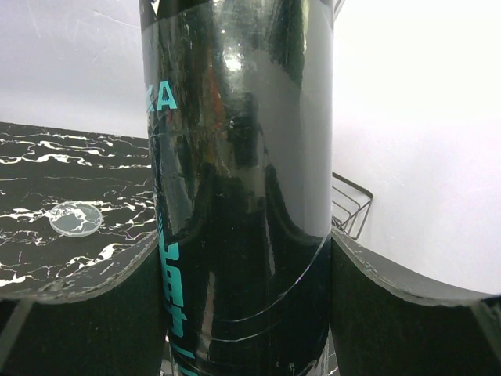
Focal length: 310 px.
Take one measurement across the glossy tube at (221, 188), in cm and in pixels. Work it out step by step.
Actual size ~ 6.2 cm
Edges: (153, 188), (329, 188)
Size in pixels = 329 - 153 = 176 px
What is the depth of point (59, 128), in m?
0.584
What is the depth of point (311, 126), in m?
0.098
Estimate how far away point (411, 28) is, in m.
0.601
